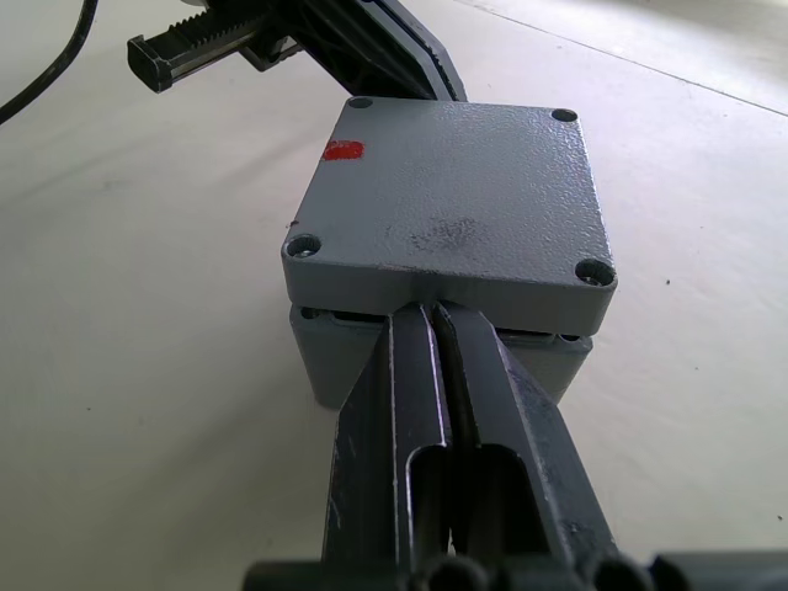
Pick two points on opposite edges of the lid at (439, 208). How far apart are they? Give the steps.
Actual size ~ 6.7 cm
Endpoints: (305, 195), (603, 226)
Apparent size = sqrt((603 - 305)**2 + (226 - 195)**2) = 300 px
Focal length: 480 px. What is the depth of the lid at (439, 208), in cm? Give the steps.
Distance from the camera = focal length * actual size / apparent size = 480 * 6.7 / 300 = 10.7 cm
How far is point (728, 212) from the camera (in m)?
0.20
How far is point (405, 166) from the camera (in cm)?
11.9
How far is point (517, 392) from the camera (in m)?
0.07
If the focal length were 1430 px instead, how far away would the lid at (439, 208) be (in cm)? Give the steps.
Distance from the camera = focal length * actual size / apparent size = 1430 * 6.7 / 300 = 31.9 cm
